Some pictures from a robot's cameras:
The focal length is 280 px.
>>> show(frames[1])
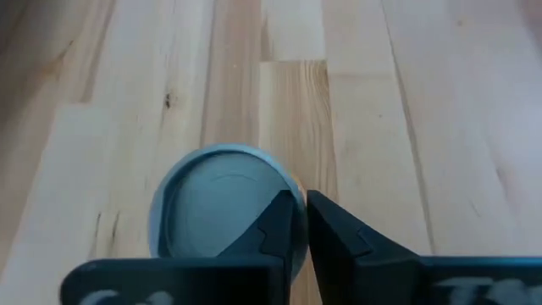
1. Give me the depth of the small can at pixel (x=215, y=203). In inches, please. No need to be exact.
~5 inches
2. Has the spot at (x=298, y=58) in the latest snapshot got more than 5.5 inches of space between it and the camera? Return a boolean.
true
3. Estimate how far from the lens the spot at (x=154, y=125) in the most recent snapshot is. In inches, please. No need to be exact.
~7 inches
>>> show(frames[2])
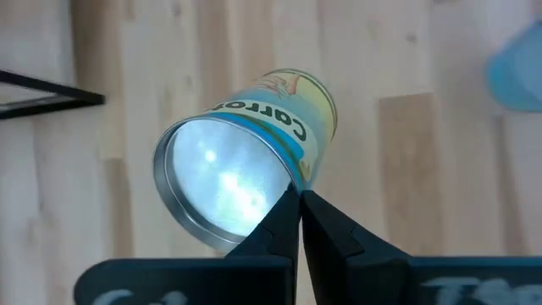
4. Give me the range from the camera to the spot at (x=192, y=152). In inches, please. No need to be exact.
~5 inches
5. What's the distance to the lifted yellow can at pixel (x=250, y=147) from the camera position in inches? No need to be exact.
~5 inches
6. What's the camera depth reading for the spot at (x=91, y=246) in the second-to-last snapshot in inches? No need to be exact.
~6 inches
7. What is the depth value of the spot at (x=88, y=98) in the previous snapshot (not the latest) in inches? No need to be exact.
~7 inches
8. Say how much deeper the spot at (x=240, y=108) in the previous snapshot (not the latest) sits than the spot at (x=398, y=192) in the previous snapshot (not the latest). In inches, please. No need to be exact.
~1 inch
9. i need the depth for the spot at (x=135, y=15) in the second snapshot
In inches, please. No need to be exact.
~12 inches
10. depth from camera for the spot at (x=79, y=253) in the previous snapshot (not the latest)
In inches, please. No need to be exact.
~6 inches
